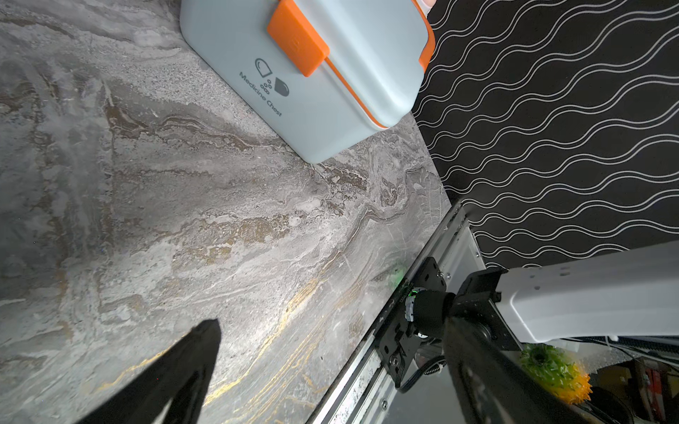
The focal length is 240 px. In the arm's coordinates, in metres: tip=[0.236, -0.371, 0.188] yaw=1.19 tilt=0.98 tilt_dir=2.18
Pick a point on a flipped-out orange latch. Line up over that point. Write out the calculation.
Flipped-out orange latch: at (293, 33)
Going straight down, the gripper lands at: (219, 303)
Error right in the picture ≈ -0.003 m
Error up in the picture ≈ 0.186 m
Picture right, in the arm's axes = (cos(yaw), sin(yaw)) = (cos(1.19), sin(1.19)) = (0.372, 0.928)
Picture up, in the arm's axes = (-sin(yaw), cos(yaw)) = (-0.928, 0.372)
Move = error right * picture right + error up * picture up = -0.003 * (0.372, 0.928) + 0.186 * (-0.928, 0.372) = (-0.174, 0.066) m
New position = tip + move = (0.236, -0.371) + (-0.174, 0.066) = (0.062, -0.305) m
Distance to move = sqrt((-0.174)^2 + 0.066^2) = 0.186 m
Lined up already (within 0.02 m)? 0.186 >= 0.02, so no
